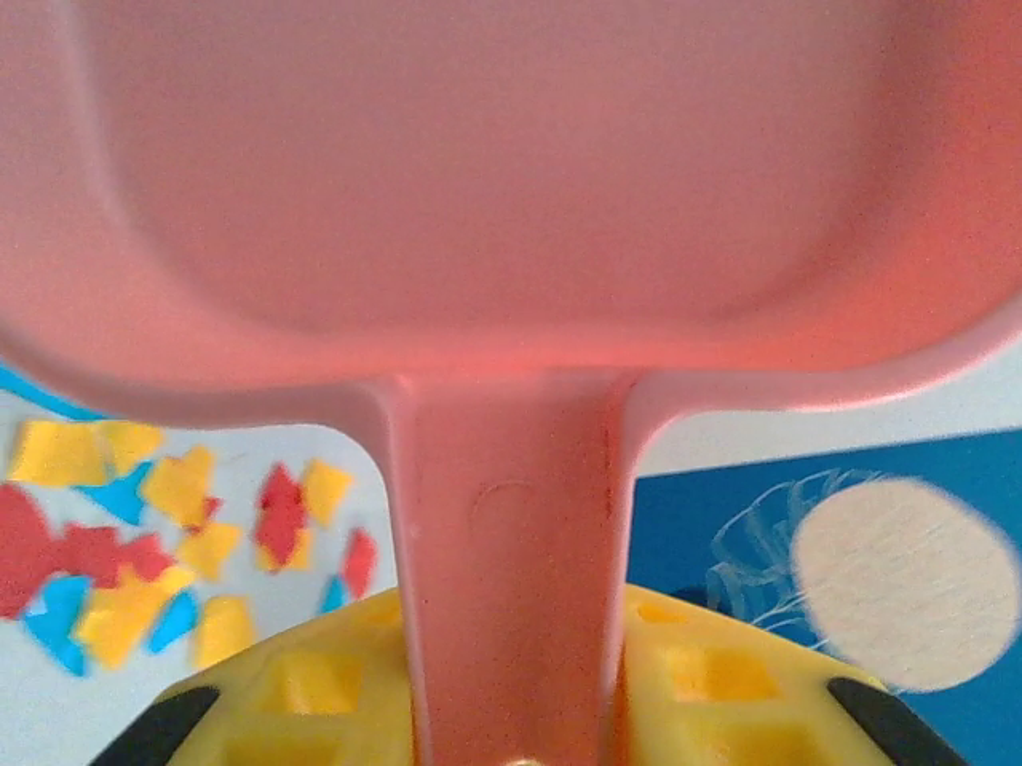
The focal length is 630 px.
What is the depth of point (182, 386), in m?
0.07
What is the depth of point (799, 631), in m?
0.76
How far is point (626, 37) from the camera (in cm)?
9.2
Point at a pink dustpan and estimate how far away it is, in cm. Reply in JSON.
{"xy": [491, 238], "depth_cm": 9.5}
